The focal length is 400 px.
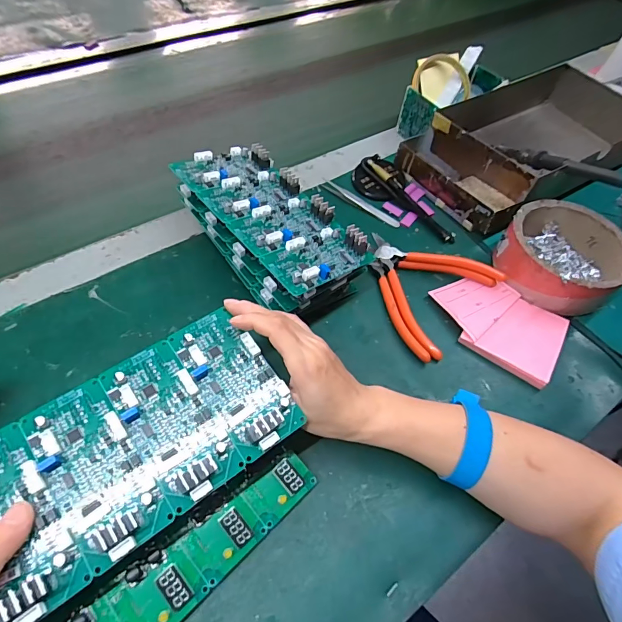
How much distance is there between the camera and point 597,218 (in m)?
0.437

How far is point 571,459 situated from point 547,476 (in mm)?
25

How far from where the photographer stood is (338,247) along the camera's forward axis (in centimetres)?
37.8

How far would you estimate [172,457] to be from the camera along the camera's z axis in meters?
0.258

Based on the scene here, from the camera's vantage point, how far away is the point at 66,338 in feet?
1.224

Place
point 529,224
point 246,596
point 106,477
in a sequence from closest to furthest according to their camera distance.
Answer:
point 106,477 < point 246,596 < point 529,224

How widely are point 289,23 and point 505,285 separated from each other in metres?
0.678

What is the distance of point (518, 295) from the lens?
426mm

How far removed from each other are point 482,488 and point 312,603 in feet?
0.474

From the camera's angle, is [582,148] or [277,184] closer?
[277,184]

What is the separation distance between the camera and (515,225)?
0.421 m

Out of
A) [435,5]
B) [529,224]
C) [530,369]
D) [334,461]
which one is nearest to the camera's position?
[334,461]

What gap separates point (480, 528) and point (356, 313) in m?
0.211

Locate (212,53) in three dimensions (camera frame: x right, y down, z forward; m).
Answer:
(-0.169, -0.439, 0.692)

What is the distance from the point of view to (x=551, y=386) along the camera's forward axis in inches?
14.91

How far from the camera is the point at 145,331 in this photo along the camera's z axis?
38.4 centimetres

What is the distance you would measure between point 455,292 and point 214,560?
12.84 inches

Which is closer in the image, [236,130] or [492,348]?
[492,348]

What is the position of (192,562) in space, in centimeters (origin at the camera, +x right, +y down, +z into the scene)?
(-8.0, 17.1, 27.5)

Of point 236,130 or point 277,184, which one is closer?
point 277,184

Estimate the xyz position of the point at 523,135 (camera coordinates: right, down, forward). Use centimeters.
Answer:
(30.6, -25.2, 58.1)

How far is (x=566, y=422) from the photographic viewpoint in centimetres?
36.0

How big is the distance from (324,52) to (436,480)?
0.738 m
